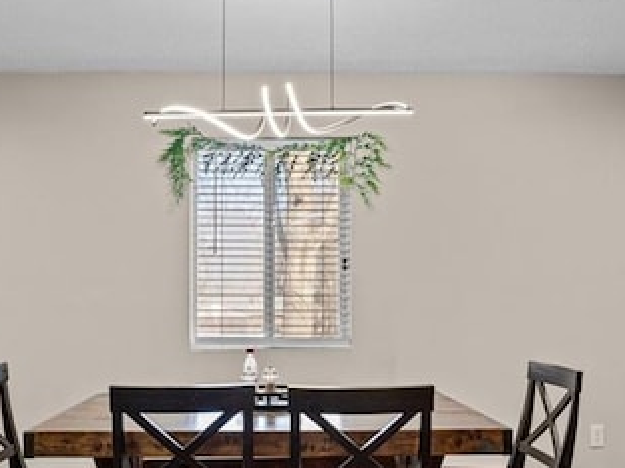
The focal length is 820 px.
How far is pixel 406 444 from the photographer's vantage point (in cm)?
260

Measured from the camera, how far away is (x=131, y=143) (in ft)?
15.2

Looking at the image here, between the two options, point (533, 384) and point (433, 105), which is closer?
point (533, 384)

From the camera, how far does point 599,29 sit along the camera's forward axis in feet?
13.2

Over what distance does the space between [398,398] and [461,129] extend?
8.82ft

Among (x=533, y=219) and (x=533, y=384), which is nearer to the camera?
(x=533, y=384)

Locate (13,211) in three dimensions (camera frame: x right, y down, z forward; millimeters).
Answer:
(-1688, -125, 4558)

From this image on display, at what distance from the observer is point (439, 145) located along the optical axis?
475 cm

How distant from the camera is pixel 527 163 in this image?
15.7ft

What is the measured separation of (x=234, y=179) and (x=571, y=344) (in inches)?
83.7

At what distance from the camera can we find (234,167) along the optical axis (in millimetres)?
4479

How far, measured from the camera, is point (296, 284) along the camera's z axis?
15.4 feet

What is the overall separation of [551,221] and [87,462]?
118 inches

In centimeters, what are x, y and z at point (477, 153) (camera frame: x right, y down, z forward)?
(92, -45, 477)

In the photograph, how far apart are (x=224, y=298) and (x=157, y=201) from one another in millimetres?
658

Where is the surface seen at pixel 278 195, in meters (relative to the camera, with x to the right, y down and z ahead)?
(-0.20, -0.21, 4.71)

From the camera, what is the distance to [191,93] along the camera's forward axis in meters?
4.68

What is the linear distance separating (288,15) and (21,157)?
1.83 metres

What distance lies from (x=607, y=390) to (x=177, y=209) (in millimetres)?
2639

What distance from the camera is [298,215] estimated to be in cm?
470
